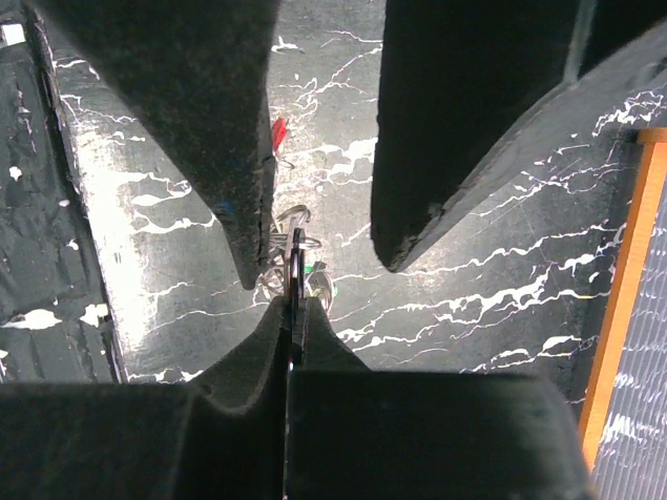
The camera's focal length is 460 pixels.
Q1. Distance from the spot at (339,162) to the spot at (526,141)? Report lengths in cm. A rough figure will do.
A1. 24

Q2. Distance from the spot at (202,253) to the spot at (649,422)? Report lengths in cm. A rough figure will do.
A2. 46

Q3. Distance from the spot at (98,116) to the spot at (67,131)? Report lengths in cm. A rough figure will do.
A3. 2

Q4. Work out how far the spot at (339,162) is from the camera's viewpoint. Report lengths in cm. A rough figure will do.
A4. 31

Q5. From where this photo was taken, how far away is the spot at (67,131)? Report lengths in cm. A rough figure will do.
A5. 26

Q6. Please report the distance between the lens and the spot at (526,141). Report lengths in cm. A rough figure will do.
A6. 7

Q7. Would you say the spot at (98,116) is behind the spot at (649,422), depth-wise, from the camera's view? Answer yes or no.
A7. No.

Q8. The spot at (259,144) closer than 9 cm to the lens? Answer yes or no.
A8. Yes.

